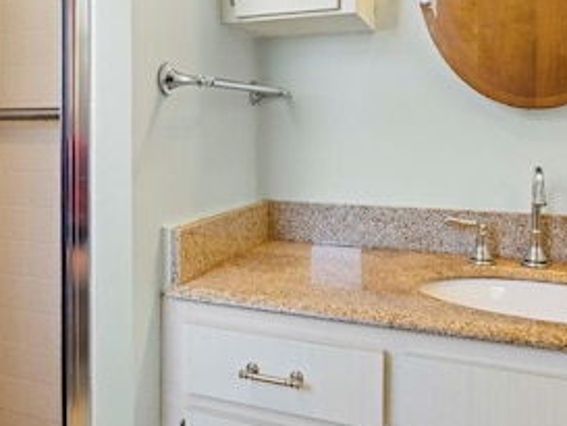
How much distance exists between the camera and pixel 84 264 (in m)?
1.10

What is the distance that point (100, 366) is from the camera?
1135 millimetres

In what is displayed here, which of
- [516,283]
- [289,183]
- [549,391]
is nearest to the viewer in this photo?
[549,391]

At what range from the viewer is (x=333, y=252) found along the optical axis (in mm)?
1488

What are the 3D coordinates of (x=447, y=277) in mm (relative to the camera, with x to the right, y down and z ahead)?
(322, 122, 1324)

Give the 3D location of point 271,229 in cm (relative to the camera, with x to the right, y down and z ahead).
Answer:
(-4, 4, 162)

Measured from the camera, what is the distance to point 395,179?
5.00 feet

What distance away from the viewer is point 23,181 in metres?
1.89

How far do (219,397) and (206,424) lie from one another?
61mm

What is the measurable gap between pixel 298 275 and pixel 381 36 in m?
0.63

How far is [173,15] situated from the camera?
116 centimetres

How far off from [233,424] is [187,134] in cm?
56

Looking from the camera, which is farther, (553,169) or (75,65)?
(553,169)

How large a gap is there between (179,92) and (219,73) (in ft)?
0.60

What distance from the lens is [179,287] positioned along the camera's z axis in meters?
1.16

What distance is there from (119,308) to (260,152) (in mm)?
644

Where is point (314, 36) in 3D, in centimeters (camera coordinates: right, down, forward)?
(7, -45, 152)

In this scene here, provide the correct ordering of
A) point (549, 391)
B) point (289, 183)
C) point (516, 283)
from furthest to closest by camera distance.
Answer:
point (289, 183) → point (516, 283) → point (549, 391)

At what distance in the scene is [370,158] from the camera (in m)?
1.54

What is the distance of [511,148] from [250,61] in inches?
25.1

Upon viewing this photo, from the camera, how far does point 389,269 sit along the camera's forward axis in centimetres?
135

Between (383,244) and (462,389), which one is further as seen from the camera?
(383,244)

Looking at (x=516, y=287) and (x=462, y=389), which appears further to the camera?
(x=516, y=287)
